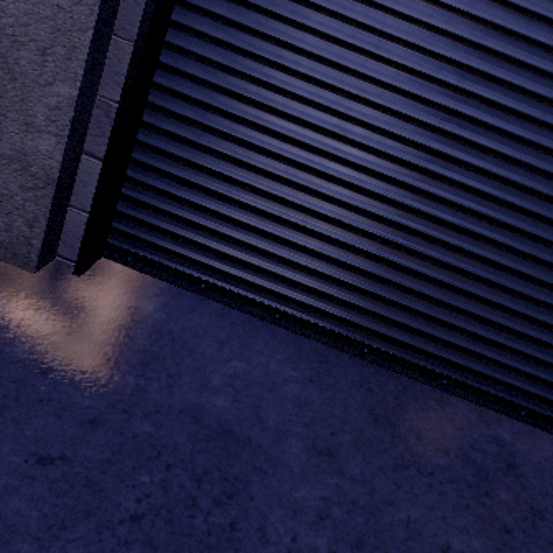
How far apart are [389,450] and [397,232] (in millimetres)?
1027

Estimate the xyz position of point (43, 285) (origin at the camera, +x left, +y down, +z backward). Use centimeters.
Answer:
(111, 2, -261)

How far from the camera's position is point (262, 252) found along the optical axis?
2858mm

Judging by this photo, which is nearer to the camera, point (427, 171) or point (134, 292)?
point (427, 171)

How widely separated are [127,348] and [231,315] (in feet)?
2.19

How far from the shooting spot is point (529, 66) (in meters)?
2.27

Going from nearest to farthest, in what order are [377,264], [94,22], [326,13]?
[94,22]
[326,13]
[377,264]

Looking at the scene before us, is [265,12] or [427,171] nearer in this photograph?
[265,12]

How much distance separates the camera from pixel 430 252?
8.95ft

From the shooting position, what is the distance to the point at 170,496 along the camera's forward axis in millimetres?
1926

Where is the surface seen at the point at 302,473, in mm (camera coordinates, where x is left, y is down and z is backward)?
(-105, 753, -2211)

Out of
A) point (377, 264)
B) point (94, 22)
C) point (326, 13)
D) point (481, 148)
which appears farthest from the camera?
point (377, 264)

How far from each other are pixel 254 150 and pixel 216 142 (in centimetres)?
20

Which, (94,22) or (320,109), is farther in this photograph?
(320,109)

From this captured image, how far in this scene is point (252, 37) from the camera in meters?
2.37

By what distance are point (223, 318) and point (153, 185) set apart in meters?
0.80

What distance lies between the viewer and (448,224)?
2648 millimetres

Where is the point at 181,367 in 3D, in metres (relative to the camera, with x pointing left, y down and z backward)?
(0.42, 0.39, -2.47)

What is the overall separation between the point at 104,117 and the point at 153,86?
29 centimetres

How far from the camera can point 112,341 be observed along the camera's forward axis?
245 cm

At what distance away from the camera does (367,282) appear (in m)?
2.85

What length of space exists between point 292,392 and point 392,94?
1.50 metres

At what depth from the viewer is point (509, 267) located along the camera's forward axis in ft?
8.88
